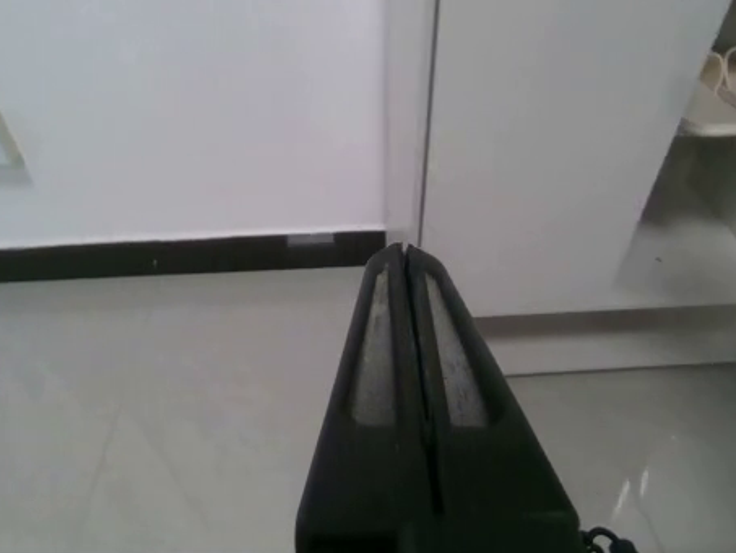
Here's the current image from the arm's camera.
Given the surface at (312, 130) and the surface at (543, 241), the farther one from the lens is the surface at (312, 130).
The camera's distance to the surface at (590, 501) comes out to 23 inches.
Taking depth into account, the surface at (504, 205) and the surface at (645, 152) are 5 inches apart.
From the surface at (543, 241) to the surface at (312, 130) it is 13 inches.
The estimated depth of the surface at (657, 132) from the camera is 19 inches.
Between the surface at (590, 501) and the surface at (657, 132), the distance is 16 inches.
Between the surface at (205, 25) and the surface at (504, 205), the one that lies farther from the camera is the surface at (205, 25).
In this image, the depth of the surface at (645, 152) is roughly 19 inches.
